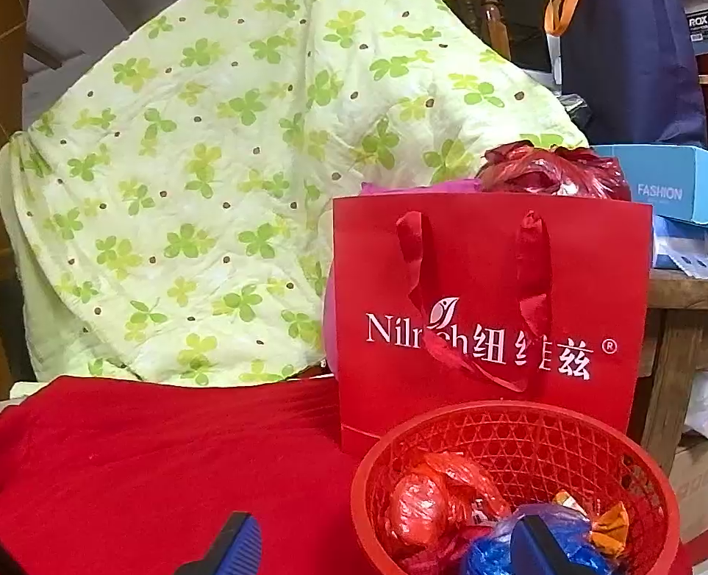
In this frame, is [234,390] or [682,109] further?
[234,390]

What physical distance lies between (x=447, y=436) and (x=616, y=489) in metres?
0.161

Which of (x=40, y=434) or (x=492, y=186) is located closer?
(x=492, y=186)

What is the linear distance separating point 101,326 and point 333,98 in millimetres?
733

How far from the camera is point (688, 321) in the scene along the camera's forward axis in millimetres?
522

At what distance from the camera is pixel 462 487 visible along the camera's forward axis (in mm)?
267

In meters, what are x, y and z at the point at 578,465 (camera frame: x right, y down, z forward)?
(0.204, 0.153, 0.349)

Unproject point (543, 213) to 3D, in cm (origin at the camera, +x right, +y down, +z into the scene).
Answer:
(16.8, -7.4, 38.3)

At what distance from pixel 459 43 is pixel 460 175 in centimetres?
39.1

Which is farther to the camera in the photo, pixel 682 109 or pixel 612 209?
pixel 682 109

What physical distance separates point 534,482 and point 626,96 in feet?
2.049

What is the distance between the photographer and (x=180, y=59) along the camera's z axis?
3.616 ft

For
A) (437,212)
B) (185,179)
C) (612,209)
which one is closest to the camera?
(612,209)

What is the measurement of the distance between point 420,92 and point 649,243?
566mm

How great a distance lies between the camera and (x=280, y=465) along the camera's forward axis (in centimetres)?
55.7

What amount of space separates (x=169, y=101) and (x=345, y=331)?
948 millimetres

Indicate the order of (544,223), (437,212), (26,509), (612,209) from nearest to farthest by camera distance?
1. (612,209)
2. (544,223)
3. (437,212)
4. (26,509)

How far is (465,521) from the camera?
0.262 m

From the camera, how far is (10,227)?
1.025 metres

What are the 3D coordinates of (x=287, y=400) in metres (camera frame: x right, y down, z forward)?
(-0.122, 0.200, 0.791)

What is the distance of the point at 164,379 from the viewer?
3.155ft

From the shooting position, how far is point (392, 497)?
0.885ft

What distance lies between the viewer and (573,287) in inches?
14.89
